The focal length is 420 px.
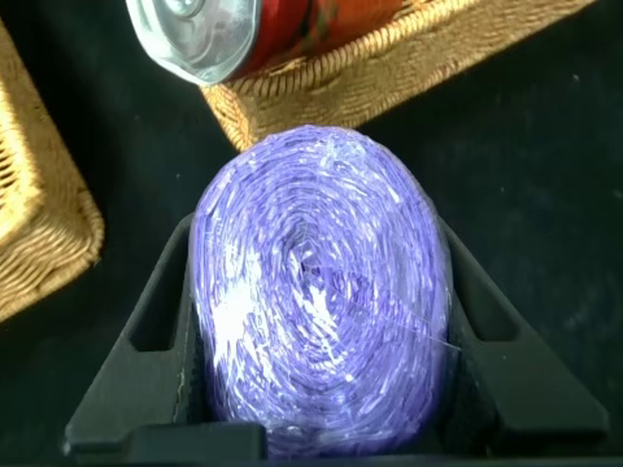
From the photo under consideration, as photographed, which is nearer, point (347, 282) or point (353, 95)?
point (347, 282)

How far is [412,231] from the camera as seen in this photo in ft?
0.278

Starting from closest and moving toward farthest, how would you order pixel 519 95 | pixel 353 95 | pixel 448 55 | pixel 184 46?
pixel 184 46
pixel 353 95
pixel 448 55
pixel 519 95

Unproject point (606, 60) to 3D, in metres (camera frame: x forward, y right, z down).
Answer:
(0.261, 0.172, -0.101)

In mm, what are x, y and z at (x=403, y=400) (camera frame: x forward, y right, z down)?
(76, 16, 30)

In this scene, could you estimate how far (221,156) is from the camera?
8.99 inches

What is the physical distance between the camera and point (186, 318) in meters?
0.080

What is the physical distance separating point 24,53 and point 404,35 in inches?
8.95

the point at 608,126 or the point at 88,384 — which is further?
the point at 608,126

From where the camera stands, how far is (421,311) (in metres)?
0.080

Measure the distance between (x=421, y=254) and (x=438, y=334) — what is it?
0.049 feet

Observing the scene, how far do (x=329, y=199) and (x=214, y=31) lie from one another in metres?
0.073

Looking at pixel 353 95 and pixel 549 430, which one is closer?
pixel 549 430

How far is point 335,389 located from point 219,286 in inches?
1.10

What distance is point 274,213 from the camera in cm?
8.2

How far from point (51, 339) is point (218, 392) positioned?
0.534 feet

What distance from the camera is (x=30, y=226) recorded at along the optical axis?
6.03 inches

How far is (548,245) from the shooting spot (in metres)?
0.222

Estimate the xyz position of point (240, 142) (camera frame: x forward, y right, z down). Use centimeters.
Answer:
(22.3, -3.9, -4.9)

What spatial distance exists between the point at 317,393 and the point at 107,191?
19.1 cm

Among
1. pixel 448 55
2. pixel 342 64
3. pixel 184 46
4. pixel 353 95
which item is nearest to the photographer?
pixel 184 46

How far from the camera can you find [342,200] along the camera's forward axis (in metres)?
0.084

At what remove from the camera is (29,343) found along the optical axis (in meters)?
0.192
